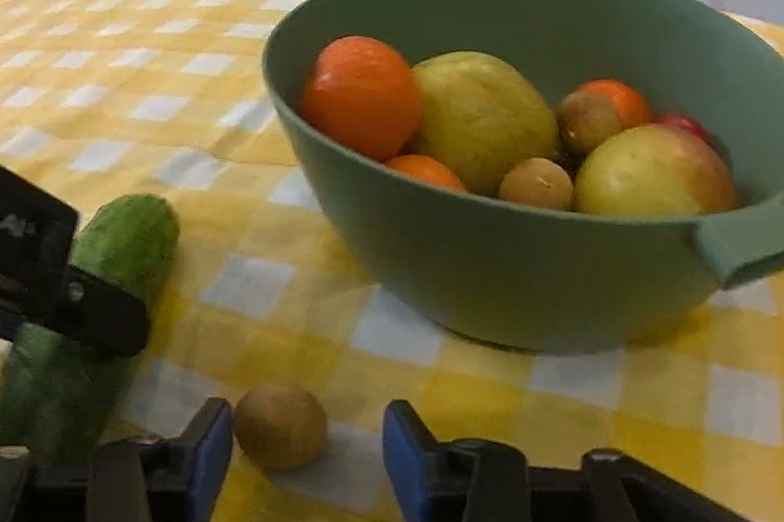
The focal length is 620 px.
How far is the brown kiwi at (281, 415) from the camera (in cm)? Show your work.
True size ≈ 2.6 cm
Endpoints: (281, 384), (281, 474)
Size in the image = 474 − 384 = 90 px
Distance = focal length × true size / size in the image = 620 × 2.6 / 90 = 17.9 cm
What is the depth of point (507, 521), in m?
0.071
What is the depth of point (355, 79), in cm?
18.9
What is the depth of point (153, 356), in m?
0.214
